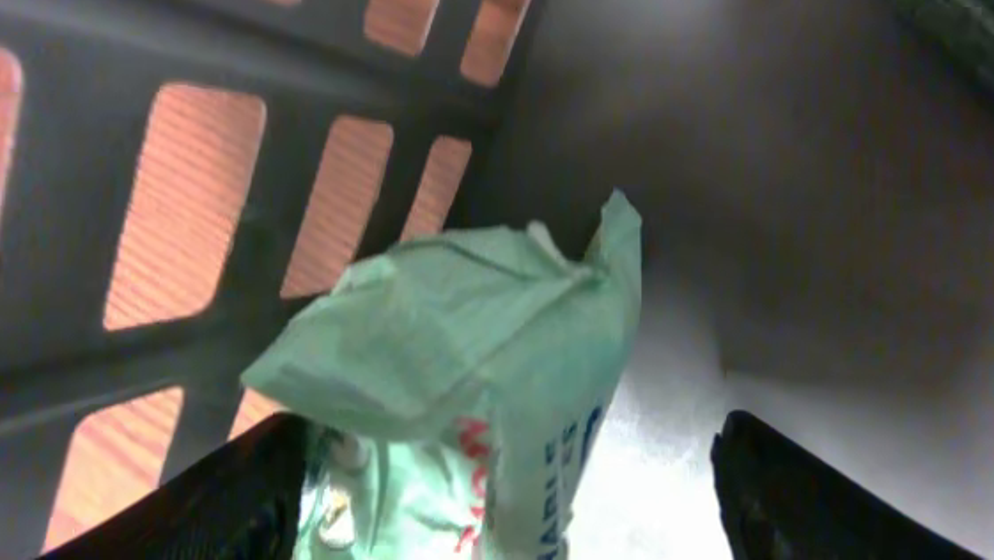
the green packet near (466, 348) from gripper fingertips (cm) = 2.7
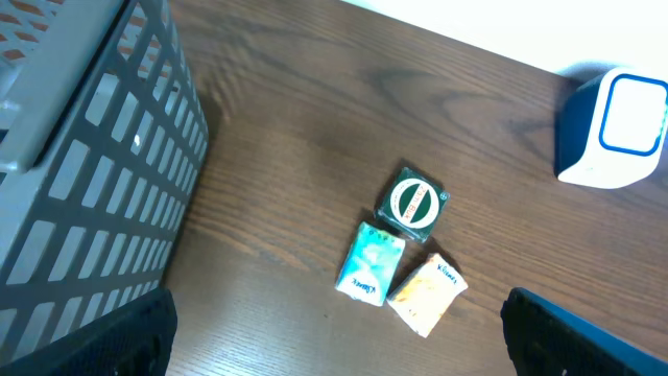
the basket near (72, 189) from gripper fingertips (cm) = 13.5
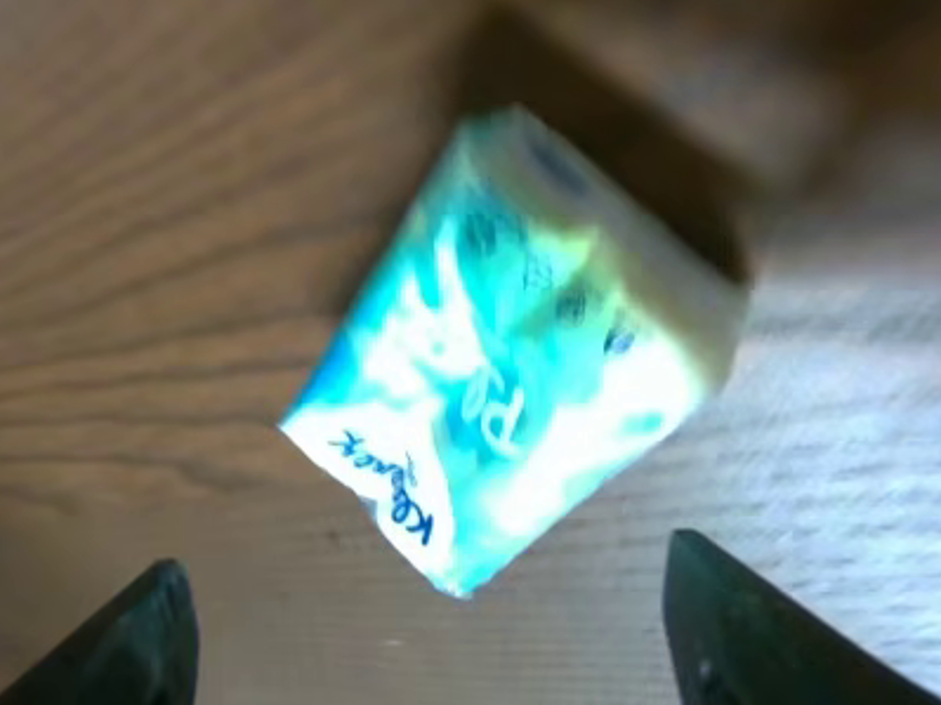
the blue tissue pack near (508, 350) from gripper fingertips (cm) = 3.8
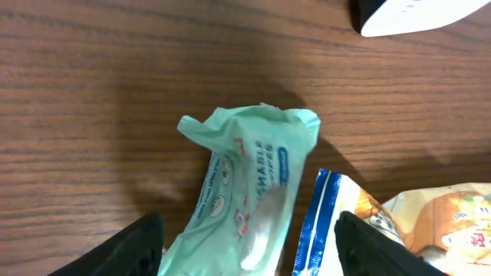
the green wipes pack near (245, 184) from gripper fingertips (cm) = 1.6
